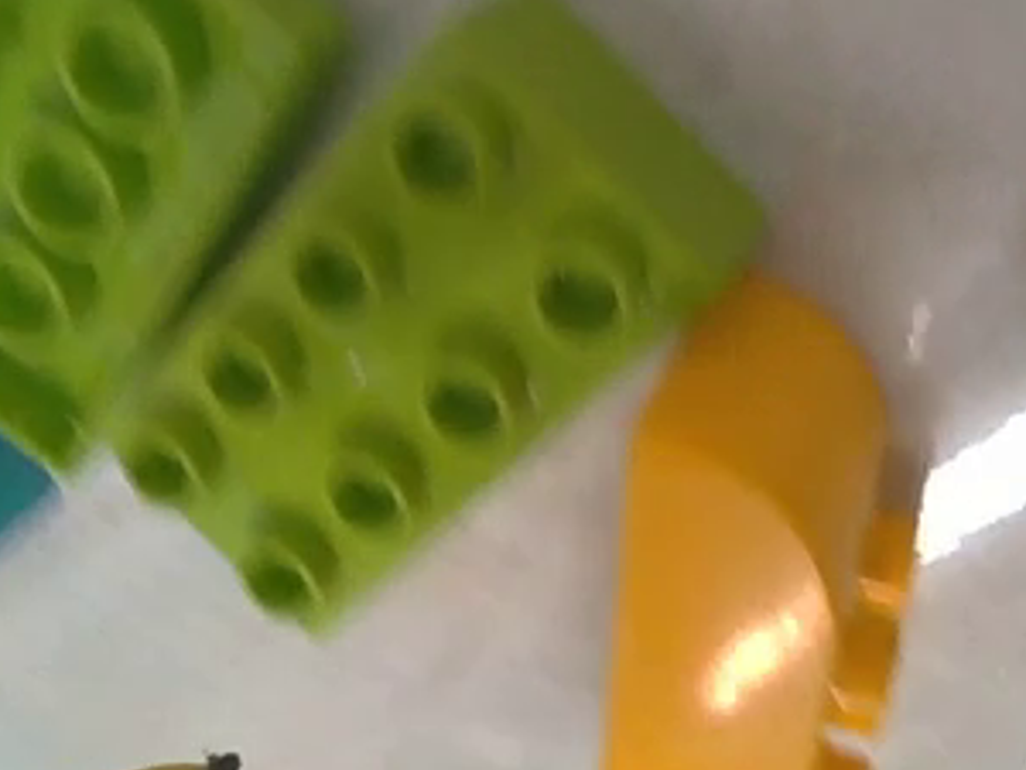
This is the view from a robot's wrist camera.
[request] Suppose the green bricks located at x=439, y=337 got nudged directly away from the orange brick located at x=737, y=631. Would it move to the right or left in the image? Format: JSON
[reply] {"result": "left"}
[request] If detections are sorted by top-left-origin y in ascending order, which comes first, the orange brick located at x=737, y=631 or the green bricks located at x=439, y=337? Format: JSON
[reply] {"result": "the green bricks"}
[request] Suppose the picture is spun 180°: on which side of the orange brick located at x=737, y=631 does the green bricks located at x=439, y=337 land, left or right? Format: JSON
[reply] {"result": "right"}
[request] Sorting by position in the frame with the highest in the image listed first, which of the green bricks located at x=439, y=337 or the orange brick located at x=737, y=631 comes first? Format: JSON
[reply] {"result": "the green bricks"}
